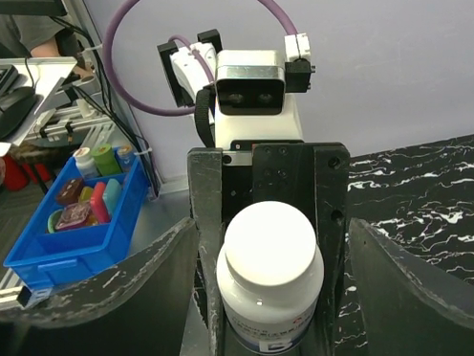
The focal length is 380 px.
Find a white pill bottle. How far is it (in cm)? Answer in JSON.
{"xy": [270, 260], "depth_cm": 14.9}
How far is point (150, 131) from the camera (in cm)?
78.5
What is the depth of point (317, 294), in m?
0.16
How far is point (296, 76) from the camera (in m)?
0.23
